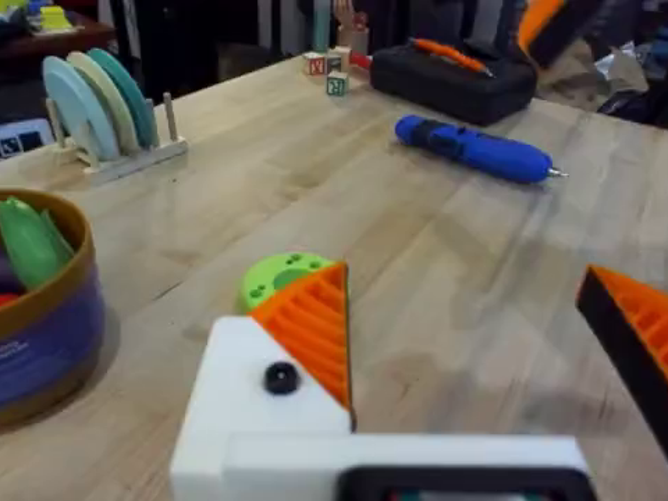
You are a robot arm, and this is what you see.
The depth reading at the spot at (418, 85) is 79.8 centimeters.
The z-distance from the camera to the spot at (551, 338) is 40.6 centimeters.
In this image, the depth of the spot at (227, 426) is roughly 13.8 centimeters.
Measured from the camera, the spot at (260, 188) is 57.0 centimeters away.
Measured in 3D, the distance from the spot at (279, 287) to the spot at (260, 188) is 18.5 centimeters.
